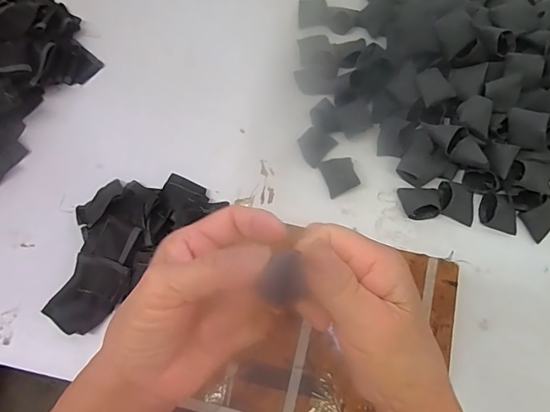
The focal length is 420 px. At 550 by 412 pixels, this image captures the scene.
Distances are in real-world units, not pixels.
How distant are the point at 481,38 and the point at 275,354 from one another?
0.385 meters

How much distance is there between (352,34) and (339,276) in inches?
15.98

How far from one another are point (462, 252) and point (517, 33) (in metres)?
0.239

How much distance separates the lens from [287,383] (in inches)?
14.77

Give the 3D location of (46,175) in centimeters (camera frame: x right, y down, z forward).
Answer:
(-25.1, -3.4, 46.0)

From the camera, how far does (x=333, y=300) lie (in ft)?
0.659

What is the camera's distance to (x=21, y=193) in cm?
45.4

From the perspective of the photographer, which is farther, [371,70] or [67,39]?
[67,39]

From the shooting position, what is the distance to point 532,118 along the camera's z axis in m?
0.406

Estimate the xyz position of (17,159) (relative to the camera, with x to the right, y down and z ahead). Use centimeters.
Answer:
(-28.5, -5.2, 46.5)

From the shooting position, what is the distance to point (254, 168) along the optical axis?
0.462m

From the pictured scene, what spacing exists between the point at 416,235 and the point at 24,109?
452 mm

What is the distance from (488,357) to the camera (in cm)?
39.4

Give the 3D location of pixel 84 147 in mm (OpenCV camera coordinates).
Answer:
(-213, -65, 469)

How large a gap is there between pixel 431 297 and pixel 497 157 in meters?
0.158

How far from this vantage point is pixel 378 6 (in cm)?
51.2

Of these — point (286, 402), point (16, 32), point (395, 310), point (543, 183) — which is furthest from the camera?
point (16, 32)

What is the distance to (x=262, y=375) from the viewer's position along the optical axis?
0.378 meters

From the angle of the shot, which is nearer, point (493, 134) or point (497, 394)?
point (497, 394)

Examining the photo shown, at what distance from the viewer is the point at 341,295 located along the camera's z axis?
20.2 cm

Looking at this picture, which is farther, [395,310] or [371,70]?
[371,70]

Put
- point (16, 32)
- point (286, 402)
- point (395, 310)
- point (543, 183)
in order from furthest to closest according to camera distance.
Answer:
point (16, 32), point (543, 183), point (286, 402), point (395, 310)

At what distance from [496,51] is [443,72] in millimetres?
55
